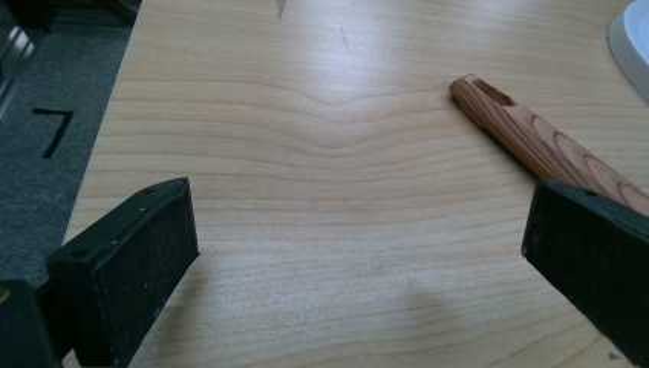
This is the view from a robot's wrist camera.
Which of the two, the surface at (273, 184) or the surface at (285, 68), is further from the camera?
surface at (285, 68)

Which of the two, the surface at (71, 19) or the surface at (140, 85), is further from the camera?
surface at (71, 19)

Which of the two, the surface at (603, 301) or the surface at (280, 20), is further from the camera?
surface at (280, 20)

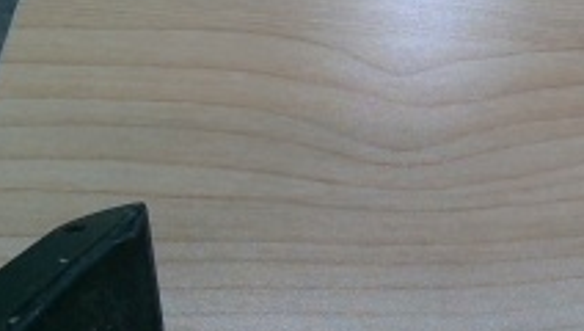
Which of the two, the surface at (227, 211) or the surface at (235, 51), is further from the camera?
surface at (235, 51)

Which of the two, the surface at (152, 186) or the surface at (296, 31), is further from the camera?
surface at (296, 31)

Which of the two, the surface at (469, 213) or the surface at (78, 9), is further from the camera?
surface at (78, 9)

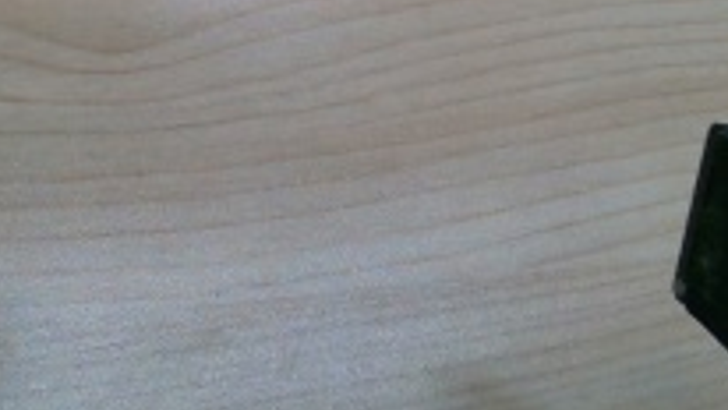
Which of the two, the surface at (425, 238) or the surface at (517, 86), is further from the camera?
surface at (517, 86)

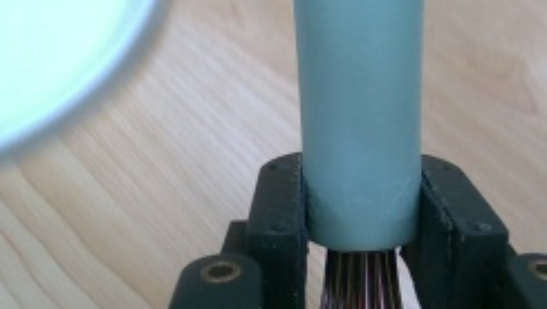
Which of the two, the surface at (406, 59) or the surface at (84, 209), is further from the camera?
surface at (84, 209)

